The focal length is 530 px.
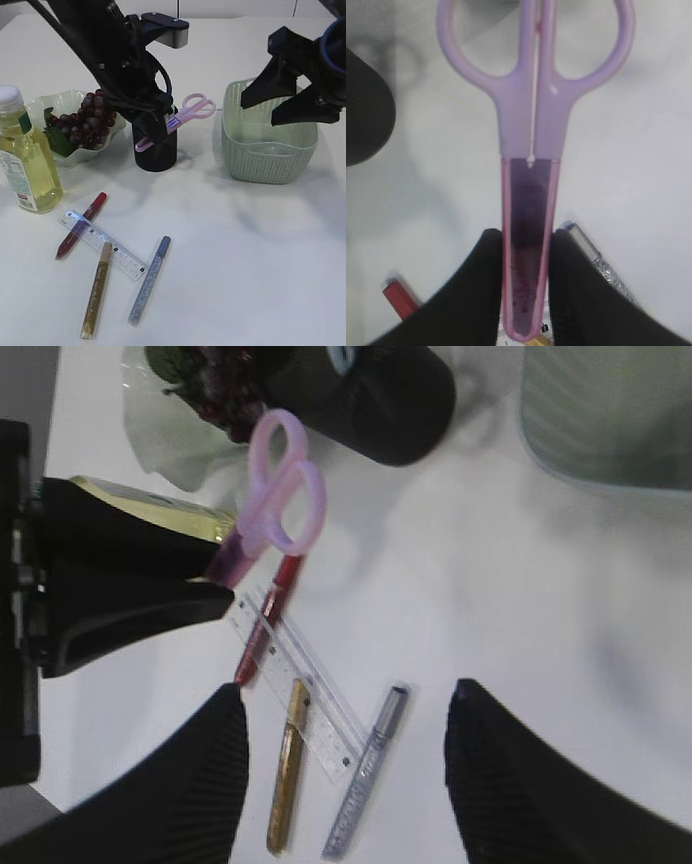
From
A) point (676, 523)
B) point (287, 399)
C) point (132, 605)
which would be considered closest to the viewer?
point (132, 605)

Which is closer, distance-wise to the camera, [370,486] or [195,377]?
[370,486]

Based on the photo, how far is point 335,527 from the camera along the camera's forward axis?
1.314ft

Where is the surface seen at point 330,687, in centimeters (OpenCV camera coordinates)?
(-1.3, 7.6, 39.2)

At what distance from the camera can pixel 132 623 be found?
0.239 m

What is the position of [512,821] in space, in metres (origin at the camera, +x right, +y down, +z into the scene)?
(0.025, 0.036, 0.081)

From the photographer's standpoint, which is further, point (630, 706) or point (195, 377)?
point (195, 377)

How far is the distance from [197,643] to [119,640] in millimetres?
254

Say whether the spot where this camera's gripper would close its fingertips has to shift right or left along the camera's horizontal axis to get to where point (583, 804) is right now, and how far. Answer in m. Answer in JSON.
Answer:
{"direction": "right", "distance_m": 0.033}

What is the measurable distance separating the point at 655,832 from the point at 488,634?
259 millimetres

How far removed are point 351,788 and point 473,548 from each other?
7.12 inches

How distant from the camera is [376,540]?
0.376 metres

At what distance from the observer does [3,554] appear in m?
0.206

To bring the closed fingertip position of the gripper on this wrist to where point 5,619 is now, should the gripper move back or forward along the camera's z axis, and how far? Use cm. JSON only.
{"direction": "forward", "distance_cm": 8.1}

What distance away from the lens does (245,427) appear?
0.411 m

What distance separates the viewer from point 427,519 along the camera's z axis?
0.352 meters

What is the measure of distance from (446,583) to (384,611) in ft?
0.167

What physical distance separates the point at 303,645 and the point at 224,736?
0.314 m

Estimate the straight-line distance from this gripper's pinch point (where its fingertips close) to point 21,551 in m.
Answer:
0.161

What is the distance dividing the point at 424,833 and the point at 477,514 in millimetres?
203

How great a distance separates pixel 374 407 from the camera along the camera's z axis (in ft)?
0.971

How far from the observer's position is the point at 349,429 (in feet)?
1.016

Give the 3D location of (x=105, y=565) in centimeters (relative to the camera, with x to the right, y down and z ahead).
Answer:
(-11.1, -1.0, 24.4)

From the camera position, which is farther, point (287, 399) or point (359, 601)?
point (359, 601)

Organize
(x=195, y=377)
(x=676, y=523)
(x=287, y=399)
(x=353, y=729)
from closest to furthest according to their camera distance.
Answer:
1. (x=676, y=523)
2. (x=287, y=399)
3. (x=353, y=729)
4. (x=195, y=377)

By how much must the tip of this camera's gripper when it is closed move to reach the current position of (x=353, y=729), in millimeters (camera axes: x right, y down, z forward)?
(5, 77, 254)

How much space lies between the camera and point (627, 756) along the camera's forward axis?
0.270m
